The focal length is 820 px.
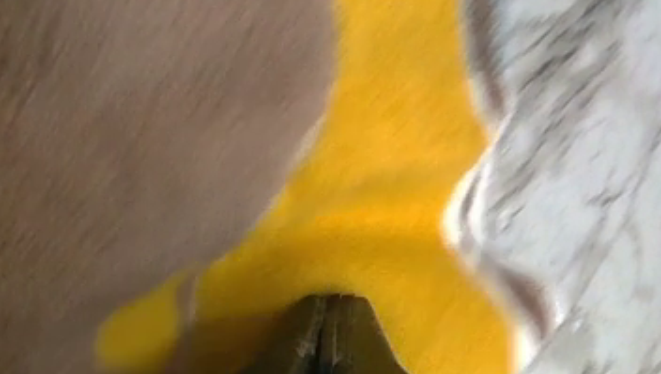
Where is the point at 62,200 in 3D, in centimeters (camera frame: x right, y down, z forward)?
(-3.2, 0.2, 10.0)

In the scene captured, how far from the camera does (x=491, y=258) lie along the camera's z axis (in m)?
0.227

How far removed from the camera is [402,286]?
0.157 metres

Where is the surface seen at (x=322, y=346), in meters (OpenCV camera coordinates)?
(-0.001, 0.024, 0.119)

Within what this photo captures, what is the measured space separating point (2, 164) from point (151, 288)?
2.6 centimetres

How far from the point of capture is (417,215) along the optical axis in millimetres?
154

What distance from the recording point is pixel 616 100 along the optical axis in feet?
0.866

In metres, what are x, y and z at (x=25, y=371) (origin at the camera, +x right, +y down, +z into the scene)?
(-0.040, 0.024, 0.107)

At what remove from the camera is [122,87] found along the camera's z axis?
3.94 inches

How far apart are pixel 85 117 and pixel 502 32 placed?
136 millimetres

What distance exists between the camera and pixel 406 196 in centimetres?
15.0

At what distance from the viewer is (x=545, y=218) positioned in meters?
0.248

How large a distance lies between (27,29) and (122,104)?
1.4 centimetres

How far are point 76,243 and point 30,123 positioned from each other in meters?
0.016

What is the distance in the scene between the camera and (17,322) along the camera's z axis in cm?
10.4

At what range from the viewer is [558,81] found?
23.5 cm

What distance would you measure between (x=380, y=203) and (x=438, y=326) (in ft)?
0.117
